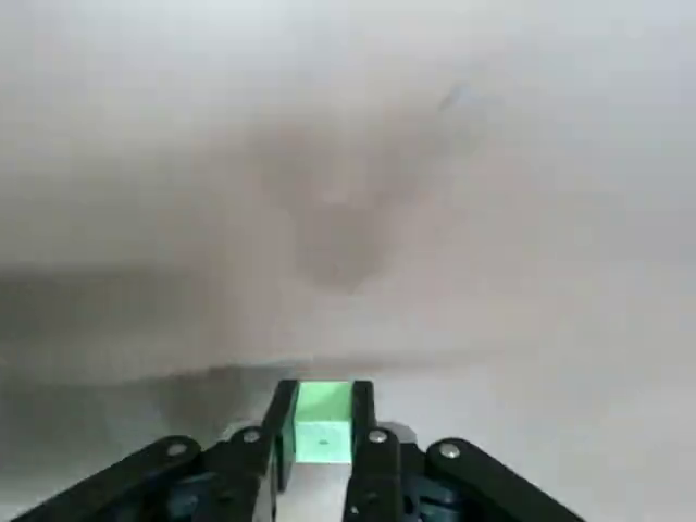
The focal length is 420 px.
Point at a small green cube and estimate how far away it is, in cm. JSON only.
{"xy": [322, 421], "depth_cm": 12.8}
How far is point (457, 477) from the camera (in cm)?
9.4
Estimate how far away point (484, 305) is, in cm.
18.6
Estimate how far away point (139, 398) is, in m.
0.204
